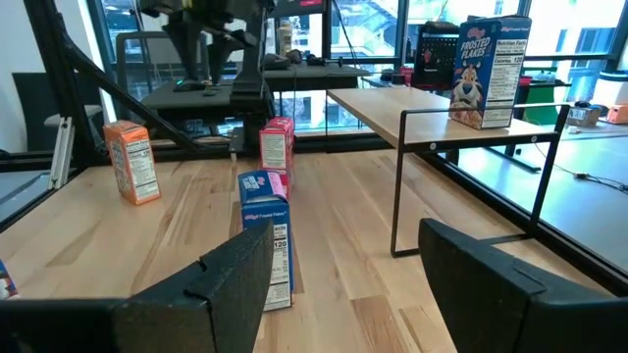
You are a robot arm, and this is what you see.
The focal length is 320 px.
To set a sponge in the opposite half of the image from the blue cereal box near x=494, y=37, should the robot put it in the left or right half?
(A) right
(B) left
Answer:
(B) left
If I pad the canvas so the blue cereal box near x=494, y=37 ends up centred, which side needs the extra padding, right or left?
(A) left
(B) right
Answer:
(B) right
